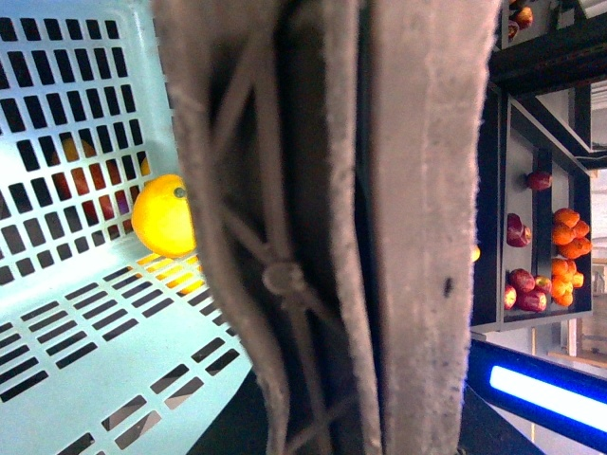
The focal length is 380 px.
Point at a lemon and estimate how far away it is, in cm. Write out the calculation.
Pixel: (163, 217)
Edges: (152, 180), (169, 257)
Apparent size = √((169 − 152)² + (257 − 180)²) = 79 px
Physical size ≈ 6.2 cm
Depth = focal length × physical size / apparent size = 380 × 6.2 / 79 = 29.8 cm
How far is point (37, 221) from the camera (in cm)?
26.5
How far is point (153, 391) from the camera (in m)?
0.214
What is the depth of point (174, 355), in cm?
23.7
